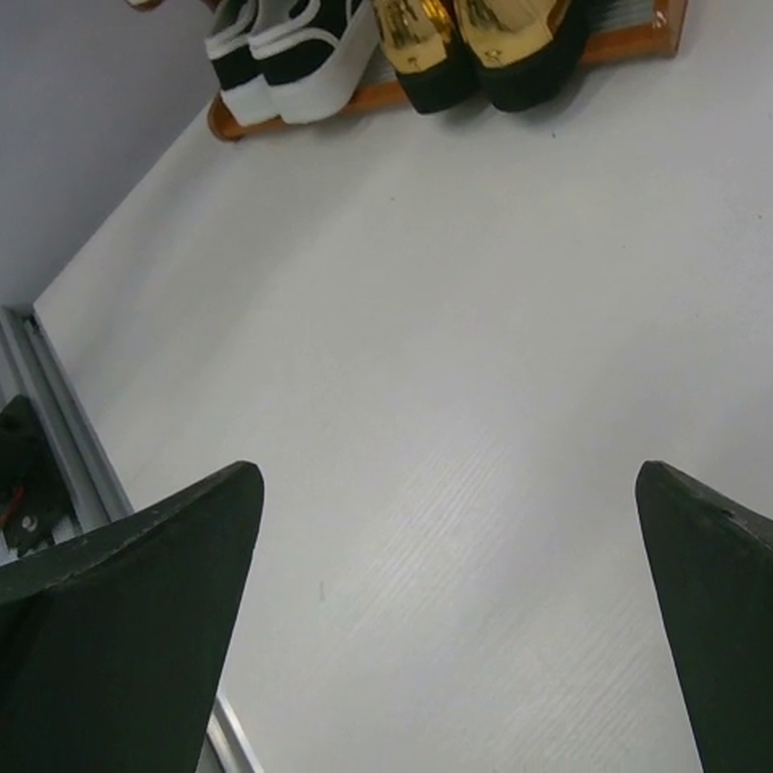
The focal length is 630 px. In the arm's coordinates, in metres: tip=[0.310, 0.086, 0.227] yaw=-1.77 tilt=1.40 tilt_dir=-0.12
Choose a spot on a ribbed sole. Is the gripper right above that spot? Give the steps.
Ribbed sole: pixel (525, 84)
Where the gripper would land: (629, 617)
Gap right in the picture ≈ -0.016 m
Gap up in the picture ≈ 0.360 m
Picture right, in the arm's axes = (cos(yaw), sin(yaw)) = (cos(-1.77), sin(-1.77)) = (-0.198, -0.980)
Picture up, in the arm's axes = (-sin(yaw), cos(yaw)) = (0.980, -0.198)
Move = gap right × picture right + gap up × picture up = -0.016 × (-0.198, -0.980) + 0.360 × (0.980, -0.198) = (0.356, -0.056) m
Goal = tip + move = (0.310, 0.086) + (0.356, -0.056) = (0.666, 0.030) m
Length of the move = √(0.356² + (-0.056)²) = 0.360 m
Lined up (within 0.02 m)? 0.360 ≥ 0.02, so no
